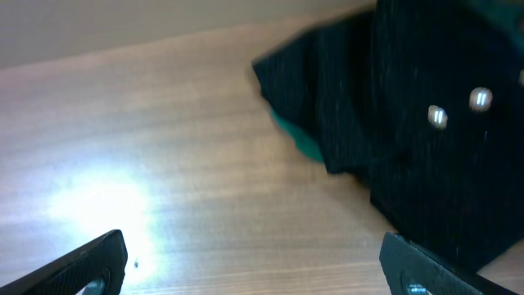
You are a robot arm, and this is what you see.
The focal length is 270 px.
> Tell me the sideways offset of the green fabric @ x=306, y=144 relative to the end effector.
I'd say 0.077 meters to the right.
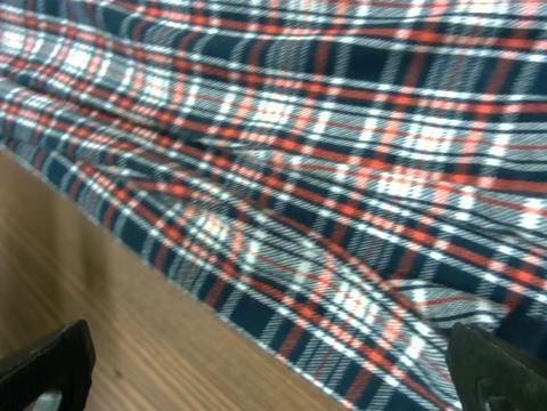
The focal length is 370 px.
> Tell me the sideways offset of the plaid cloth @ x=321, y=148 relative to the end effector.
I'd say 0.023 meters to the right.
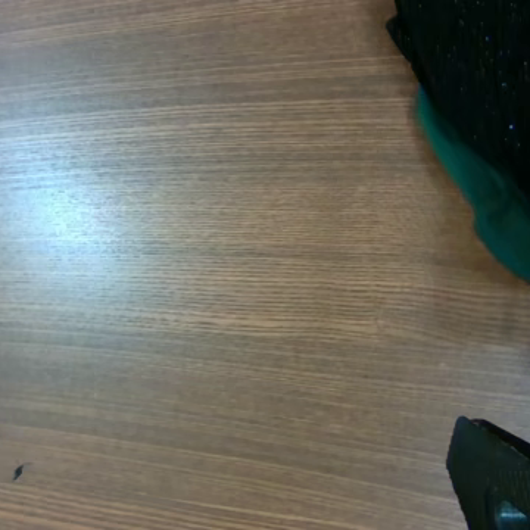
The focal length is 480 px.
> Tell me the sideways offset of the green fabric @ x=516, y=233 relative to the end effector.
I'd say 0.157 meters to the right.
